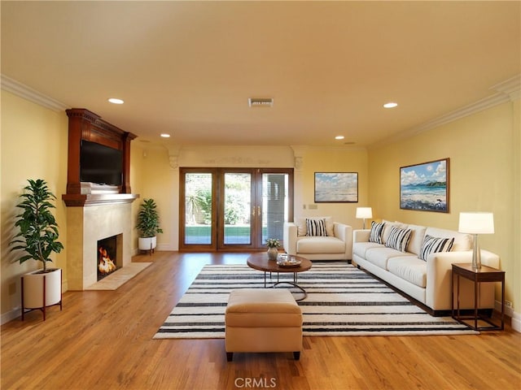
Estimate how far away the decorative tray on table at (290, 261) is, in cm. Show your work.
Opposite edges: (276, 259), (301, 262)
Actual size ≈ 33.3 cm
Size in the image = √((301 - 276)² + (262 - 259)²) = 25 px
Focal length ≈ 290 px
Depth = focal length × actual size / size in the image = 290 × 33.3 / 25 = 386.3 cm
